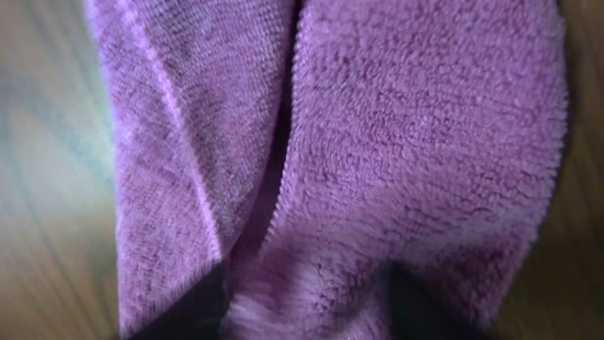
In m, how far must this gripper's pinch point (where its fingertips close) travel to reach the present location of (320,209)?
0.023

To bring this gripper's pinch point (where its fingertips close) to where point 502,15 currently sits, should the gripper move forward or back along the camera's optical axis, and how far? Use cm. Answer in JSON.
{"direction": "back", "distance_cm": 1.9}

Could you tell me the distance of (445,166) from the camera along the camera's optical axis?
3.53 inches

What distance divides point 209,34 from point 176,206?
0.068 metres

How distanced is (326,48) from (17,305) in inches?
9.56

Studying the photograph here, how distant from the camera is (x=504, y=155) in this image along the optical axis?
8.5cm

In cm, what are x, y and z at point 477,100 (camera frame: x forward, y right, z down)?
(8.2, 4.8, -1.8)

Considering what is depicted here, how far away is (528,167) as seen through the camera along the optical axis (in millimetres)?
85

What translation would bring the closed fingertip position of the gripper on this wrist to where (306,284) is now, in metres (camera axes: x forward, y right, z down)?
(0.015, 0.003, 0.007)

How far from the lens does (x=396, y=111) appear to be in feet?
0.285

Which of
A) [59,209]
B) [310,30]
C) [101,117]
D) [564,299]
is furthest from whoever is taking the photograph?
[59,209]

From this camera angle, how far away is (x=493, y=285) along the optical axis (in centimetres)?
9.7

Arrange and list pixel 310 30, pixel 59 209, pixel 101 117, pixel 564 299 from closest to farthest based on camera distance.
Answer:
pixel 310 30
pixel 564 299
pixel 101 117
pixel 59 209

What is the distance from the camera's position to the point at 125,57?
0.103 m

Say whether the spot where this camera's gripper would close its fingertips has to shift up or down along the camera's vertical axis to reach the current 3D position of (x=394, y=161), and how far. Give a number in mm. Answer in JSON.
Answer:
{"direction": "up", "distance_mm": 37}

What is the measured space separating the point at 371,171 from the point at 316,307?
0.055 m

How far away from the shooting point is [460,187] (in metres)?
0.090

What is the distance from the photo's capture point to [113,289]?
0.162m

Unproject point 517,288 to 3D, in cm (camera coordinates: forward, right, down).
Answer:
(10.7, 7.7, 4.2)

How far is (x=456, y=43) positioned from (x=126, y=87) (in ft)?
0.345

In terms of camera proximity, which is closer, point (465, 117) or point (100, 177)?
point (465, 117)

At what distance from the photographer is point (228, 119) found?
0.299 feet

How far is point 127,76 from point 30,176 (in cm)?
9.5

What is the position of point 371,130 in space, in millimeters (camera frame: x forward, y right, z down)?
(90, 21, -11)

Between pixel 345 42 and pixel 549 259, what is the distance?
0.098 meters

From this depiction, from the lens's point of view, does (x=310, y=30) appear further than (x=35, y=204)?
No
